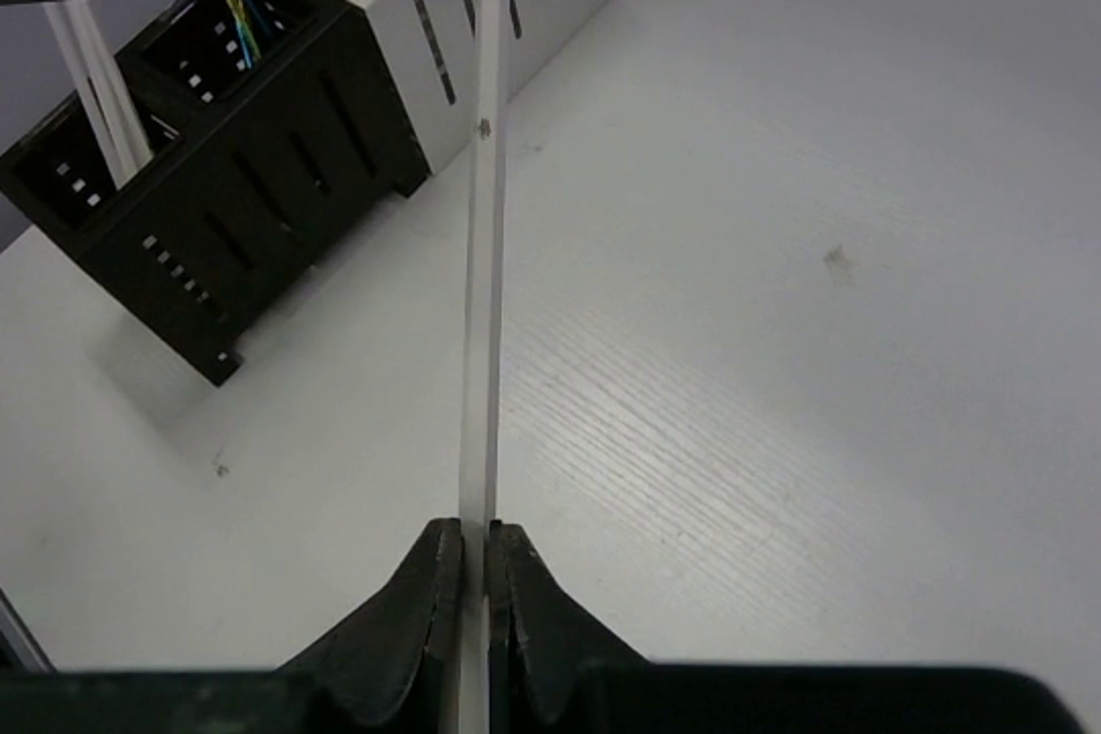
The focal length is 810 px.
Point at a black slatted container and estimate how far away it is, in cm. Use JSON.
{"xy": [274, 153], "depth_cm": 41.5}
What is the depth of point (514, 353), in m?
0.442
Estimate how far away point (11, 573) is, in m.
0.463
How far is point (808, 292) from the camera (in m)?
0.415
